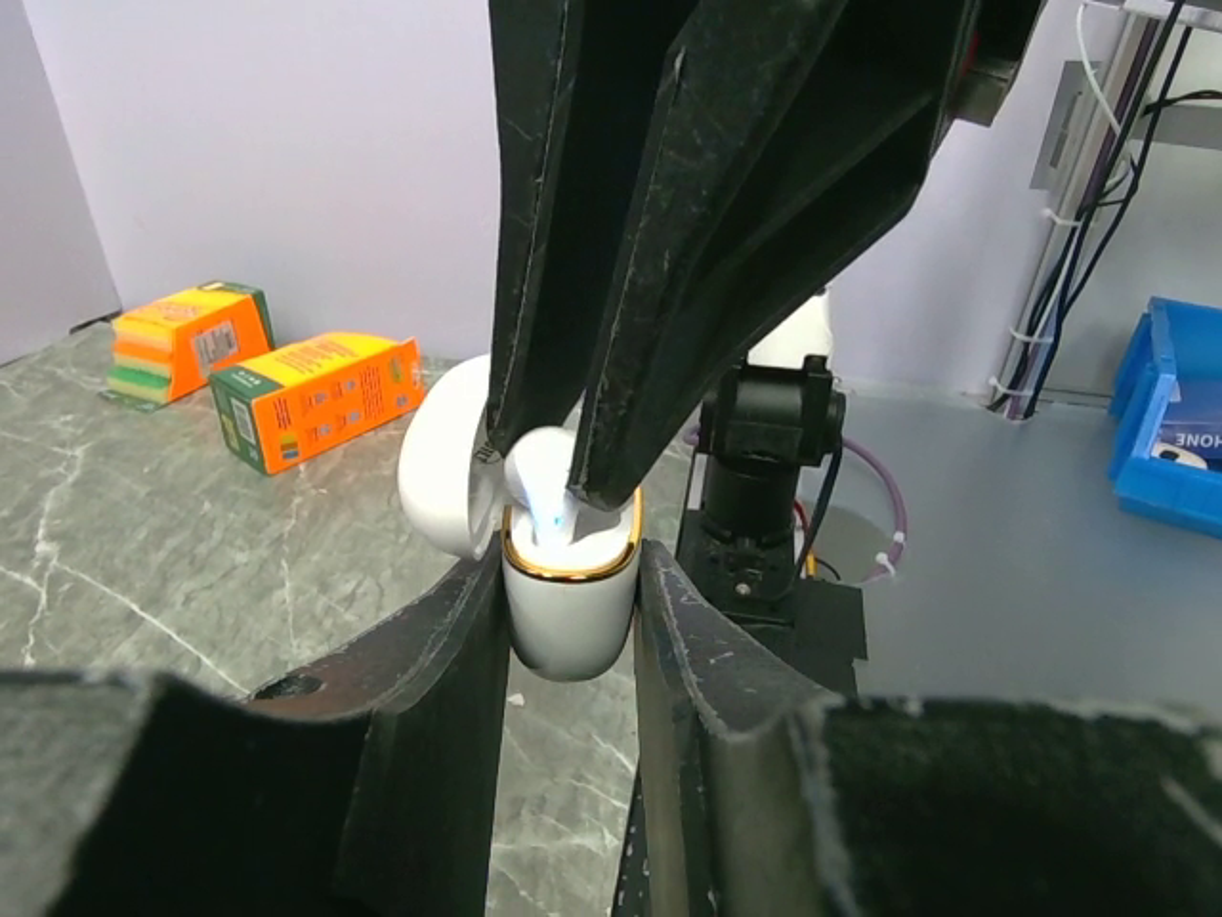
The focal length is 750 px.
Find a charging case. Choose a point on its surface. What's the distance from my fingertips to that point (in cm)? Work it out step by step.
Where the fingertips would meet: pixel (578, 552), depth: about 14.9 cm
Charging case: pixel (569, 593), depth: about 11.2 cm
Ahead = object depth - fingertip depth = 11.2 - 14.9 = -3.7 cm
Right of the fingertips: about 0.0 cm
Down from the fingertips: about 0.2 cm
Straight-line distance = sqrt(ahead^2 + right^2 + down^2) = sqrt((-3.7)^2 + 0.0^2 + 0.2^2) = 3.7 cm
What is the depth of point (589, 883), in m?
0.33
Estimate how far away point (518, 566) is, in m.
0.11
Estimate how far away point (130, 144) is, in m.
0.79
